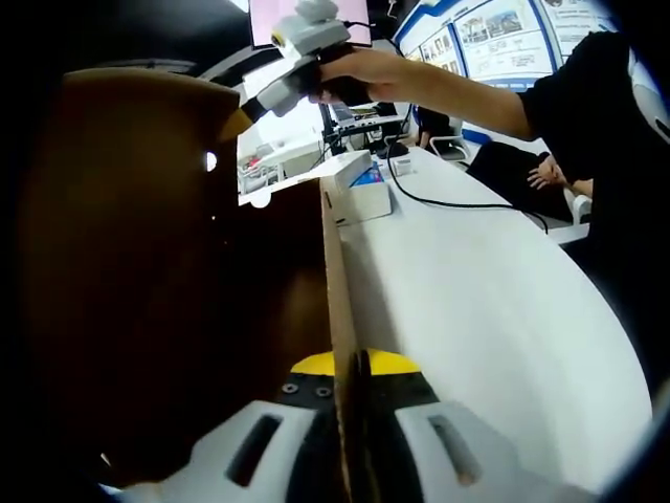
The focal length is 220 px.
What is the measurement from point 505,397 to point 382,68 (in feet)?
0.980

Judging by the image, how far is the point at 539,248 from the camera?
0.588 ft

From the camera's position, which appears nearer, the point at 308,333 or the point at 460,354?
the point at 460,354

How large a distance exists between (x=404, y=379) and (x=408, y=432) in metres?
0.032

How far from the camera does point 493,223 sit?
0.237 m

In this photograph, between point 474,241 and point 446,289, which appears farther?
point 474,241

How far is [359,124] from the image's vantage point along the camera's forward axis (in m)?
0.708

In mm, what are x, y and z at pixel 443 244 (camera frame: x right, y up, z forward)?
(104, 10, 233)

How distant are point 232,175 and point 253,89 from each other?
4.913m

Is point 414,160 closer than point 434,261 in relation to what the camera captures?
No

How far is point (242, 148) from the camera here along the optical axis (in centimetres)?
388.2

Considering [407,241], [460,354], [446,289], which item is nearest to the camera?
[460,354]

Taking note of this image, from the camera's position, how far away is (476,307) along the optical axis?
15.8cm

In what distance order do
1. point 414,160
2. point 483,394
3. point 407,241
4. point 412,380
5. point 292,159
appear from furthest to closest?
point 292,159 → point 414,160 → point 407,241 → point 483,394 → point 412,380

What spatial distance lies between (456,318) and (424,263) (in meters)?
0.074

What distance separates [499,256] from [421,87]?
205mm

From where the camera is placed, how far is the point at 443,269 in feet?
0.668

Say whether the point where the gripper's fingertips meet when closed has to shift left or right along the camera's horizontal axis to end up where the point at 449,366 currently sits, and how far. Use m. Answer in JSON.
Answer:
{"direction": "right", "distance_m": 0.071}

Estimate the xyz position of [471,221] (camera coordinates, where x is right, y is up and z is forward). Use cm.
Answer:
(15.6, 4.2, 25.2)

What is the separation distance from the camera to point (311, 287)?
8.56 inches

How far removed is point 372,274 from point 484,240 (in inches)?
5.32

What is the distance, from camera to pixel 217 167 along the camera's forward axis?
19.9 centimetres

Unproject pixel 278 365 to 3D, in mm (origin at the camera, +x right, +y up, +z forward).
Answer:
(-57, -89, 154)

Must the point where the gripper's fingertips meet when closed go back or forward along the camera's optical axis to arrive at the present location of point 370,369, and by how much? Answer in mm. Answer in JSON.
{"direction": "back", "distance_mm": 33}

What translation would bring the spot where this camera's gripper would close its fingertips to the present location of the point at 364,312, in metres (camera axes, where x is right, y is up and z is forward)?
(0.015, -0.001, 0.064)

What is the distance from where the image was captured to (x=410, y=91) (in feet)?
0.641

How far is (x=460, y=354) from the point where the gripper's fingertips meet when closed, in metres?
0.084
